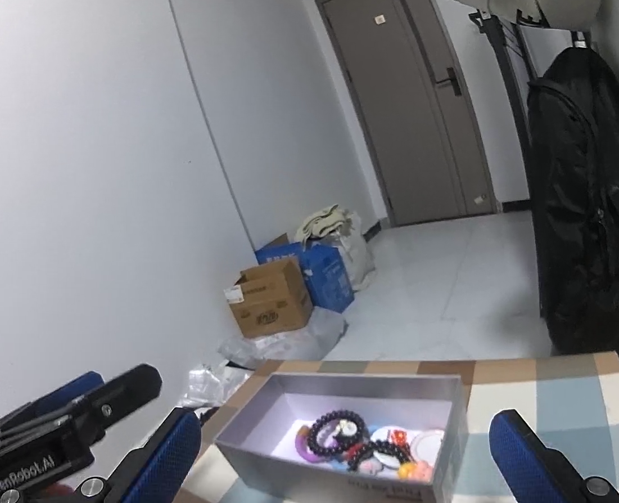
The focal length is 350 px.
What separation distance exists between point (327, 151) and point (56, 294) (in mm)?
1805

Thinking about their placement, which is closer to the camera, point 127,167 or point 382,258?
point 127,167

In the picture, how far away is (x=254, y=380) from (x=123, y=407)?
0.319 meters

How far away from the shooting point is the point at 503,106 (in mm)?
1945

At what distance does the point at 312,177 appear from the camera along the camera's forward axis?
2.035 metres

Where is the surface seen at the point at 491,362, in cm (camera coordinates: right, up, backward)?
(18.6, -10.9, -30.5)

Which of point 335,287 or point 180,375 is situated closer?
point 180,375

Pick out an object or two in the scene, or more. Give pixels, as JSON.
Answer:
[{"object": "bead bracelet", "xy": [332, 429]}]

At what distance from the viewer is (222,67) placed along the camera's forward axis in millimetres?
1505

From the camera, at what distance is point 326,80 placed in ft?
7.766

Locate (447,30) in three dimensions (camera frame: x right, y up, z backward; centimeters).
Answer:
(88.3, 159.8, -192.7)

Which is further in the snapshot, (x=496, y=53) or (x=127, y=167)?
(x=127, y=167)

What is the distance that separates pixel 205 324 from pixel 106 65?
108.5 cm

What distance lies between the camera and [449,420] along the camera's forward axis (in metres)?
0.185

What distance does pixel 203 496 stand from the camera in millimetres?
256

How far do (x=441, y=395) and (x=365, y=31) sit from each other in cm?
269.2

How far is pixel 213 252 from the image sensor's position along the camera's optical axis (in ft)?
4.410

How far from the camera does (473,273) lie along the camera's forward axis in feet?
4.827
